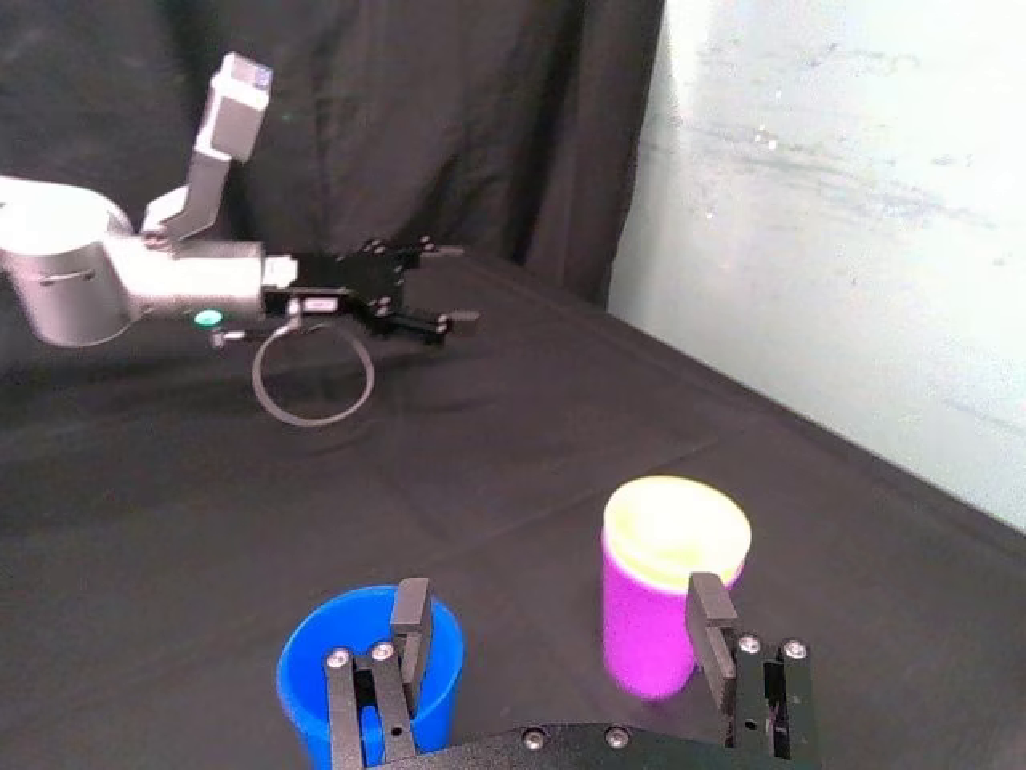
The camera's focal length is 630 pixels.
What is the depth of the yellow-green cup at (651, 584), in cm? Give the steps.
Physical size ~ 10.6 cm
Opposite edges: (609, 675), (699, 483)
Size in pixels = sqrt((699 - 609)**2 + (675 - 483)**2) = 212 px
Distance = focal length * physical size / size in pixels = 630 * 10.6 / 212 = 31.5 cm
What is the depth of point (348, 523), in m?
0.408
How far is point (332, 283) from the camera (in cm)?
44.4
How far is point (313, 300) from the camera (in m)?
0.440
